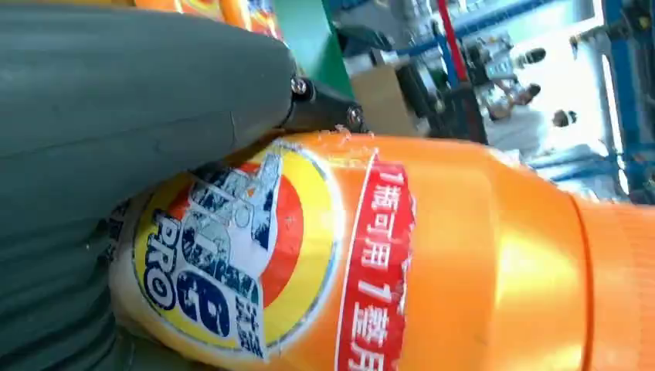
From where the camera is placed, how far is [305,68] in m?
0.642

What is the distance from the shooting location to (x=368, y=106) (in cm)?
75.9

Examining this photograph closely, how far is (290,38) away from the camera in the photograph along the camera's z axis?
0.622m
